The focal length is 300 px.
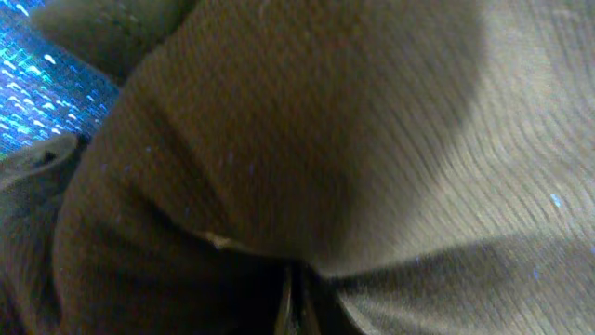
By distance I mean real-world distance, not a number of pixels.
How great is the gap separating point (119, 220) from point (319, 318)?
0.07m

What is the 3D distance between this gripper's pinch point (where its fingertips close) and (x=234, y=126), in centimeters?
5.0

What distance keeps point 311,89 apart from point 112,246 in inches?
3.01

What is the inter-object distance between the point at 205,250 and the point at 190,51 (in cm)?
6.0

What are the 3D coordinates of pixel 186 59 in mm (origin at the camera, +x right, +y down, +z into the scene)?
(-32, -31, 86)

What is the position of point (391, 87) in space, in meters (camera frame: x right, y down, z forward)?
(0.027, -0.023, 0.086)

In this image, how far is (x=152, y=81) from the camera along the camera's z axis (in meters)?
0.09

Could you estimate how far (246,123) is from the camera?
0.283ft

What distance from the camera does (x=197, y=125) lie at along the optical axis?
0.09 m

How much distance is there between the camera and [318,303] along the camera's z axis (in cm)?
6.5

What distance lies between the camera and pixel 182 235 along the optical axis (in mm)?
94

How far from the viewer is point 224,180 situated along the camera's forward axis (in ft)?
0.29

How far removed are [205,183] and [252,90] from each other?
3.1cm

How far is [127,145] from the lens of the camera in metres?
0.09

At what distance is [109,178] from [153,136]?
0.02 m

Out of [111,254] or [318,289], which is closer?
[318,289]

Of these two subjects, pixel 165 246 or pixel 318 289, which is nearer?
pixel 318 289

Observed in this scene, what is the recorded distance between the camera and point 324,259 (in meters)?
0.10

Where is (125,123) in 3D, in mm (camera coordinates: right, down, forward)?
(-51, -13, 88)

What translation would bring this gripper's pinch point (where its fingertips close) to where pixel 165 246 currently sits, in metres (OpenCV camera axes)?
(-0.040, -0.010, -0.002)

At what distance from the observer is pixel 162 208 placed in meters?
0.09
